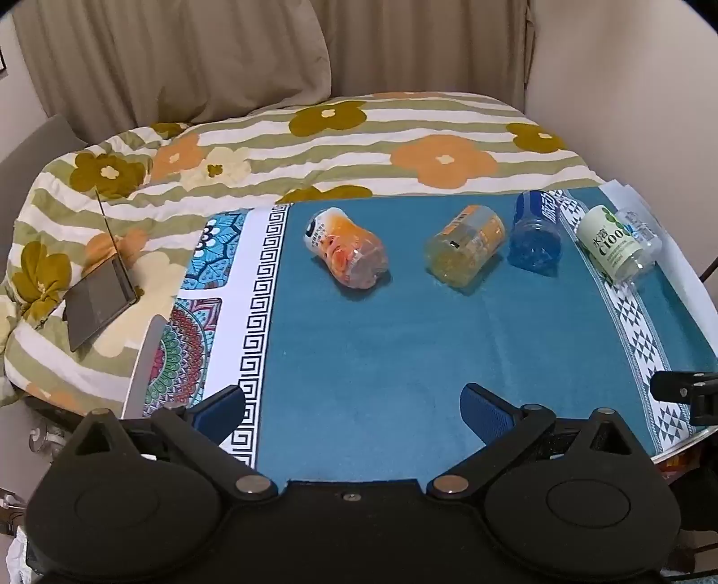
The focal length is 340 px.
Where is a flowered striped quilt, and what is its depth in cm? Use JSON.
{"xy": [359, 134], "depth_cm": 91.6}
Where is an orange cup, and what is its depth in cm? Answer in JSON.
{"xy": [348, 251], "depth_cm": 31.9}
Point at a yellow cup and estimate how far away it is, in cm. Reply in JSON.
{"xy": [466, 245], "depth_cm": 30.7}
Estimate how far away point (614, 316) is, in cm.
30.5
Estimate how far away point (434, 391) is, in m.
0.287
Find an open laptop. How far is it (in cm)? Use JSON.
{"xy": [101, 292], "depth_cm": 65.5}
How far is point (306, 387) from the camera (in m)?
0.301
